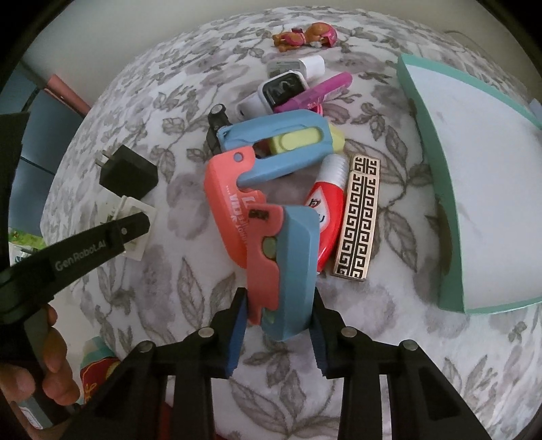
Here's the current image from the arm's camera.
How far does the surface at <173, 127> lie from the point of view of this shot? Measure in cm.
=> Estimated at 19.5 cm.
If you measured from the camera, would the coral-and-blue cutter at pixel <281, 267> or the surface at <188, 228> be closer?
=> Going with the coral-and-blue cutter at pixel <281, 267>.
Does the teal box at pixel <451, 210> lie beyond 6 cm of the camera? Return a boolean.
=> true
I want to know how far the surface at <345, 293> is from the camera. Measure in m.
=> About 0.120 m.
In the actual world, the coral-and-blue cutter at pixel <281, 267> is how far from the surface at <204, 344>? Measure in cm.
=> I get 4.5 cm.
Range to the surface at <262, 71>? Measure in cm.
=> 18.4 cm, roughly.
